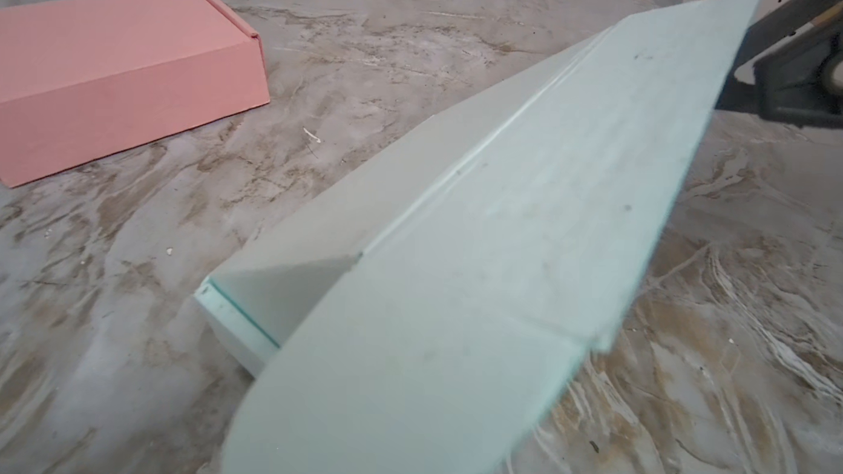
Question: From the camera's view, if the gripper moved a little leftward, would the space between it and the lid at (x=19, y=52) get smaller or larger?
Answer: smaller

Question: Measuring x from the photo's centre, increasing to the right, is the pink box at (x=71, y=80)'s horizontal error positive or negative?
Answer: negative

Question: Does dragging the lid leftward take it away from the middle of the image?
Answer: yes

